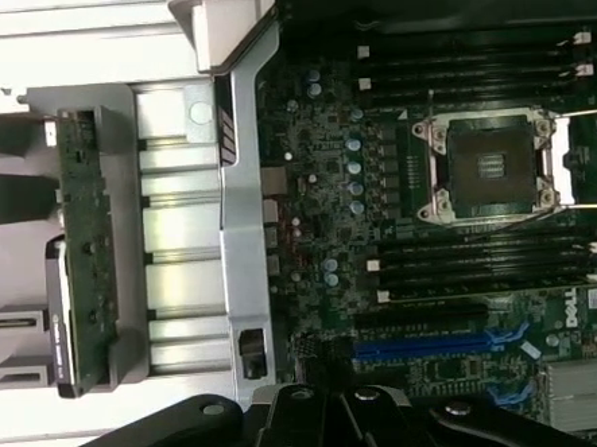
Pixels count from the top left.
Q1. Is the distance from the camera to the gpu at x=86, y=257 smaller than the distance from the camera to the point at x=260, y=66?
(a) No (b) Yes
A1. a

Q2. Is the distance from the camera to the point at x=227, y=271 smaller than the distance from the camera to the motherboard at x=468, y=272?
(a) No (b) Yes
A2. b

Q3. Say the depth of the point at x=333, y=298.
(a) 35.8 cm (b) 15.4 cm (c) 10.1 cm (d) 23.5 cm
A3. a

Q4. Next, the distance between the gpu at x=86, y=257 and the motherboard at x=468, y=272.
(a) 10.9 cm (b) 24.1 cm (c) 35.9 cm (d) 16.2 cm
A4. b

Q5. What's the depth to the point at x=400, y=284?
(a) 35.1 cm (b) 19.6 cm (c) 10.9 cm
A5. a

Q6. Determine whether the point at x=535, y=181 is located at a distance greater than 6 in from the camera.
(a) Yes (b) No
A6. a

